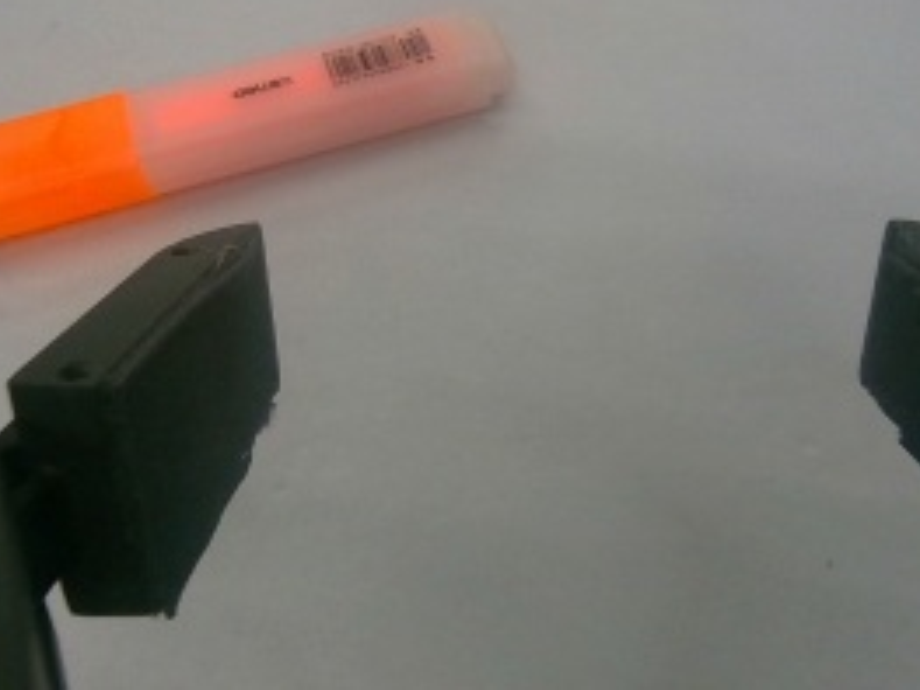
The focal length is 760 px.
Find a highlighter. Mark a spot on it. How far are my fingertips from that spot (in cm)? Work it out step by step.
Where the fingertips would meet: at (576, 313), depth ≈ 11.2 cm
Highlighter: at (36, 173), depth ≈ 15.0 cm
Forward = object depth - fingertip depth = 15.0 - 11.2 = 3.8 cm
Right of the fingertips ≈ -10.4 cm
Down from the fingertips ≈ -2.5 cm
Straight-line distance = sqrt(forward^2 + right^2 + down^2) = sqrt(3.8^2 + (-10.4)^2 + (-2.5)^2) = 11.4 cm
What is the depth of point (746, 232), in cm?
16.1
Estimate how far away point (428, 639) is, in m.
0.12
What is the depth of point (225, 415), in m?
0.09
